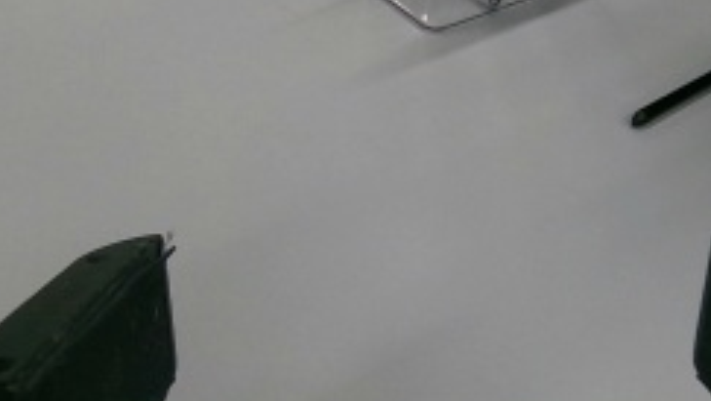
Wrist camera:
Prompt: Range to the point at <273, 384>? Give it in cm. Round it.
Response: Maybe 19cm.

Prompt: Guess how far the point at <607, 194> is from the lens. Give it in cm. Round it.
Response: 25cm from the camera.

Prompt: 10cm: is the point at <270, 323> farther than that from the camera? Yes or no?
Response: yes

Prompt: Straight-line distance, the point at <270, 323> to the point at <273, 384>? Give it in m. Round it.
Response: Just about 0.02m.

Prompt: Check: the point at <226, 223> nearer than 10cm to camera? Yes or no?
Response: no

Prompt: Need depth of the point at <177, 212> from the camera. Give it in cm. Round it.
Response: It's 23cm away.

